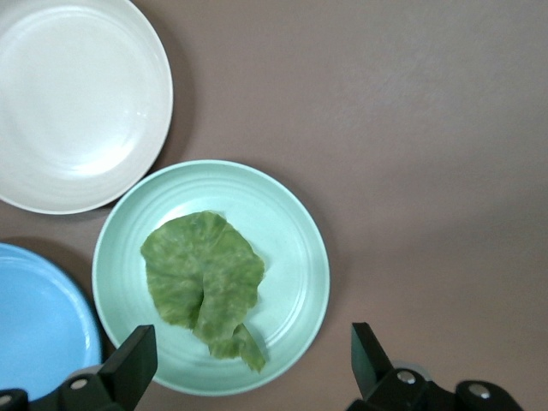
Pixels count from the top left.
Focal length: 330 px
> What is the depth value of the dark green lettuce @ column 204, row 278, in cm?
28.1 cm
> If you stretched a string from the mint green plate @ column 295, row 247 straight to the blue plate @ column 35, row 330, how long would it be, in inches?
9.9 in
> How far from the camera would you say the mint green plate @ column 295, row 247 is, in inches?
11.3 in
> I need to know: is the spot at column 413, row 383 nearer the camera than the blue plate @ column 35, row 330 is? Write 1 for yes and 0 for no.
1
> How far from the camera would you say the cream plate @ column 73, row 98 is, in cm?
29.3 cm
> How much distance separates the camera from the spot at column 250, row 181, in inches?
10.9 in
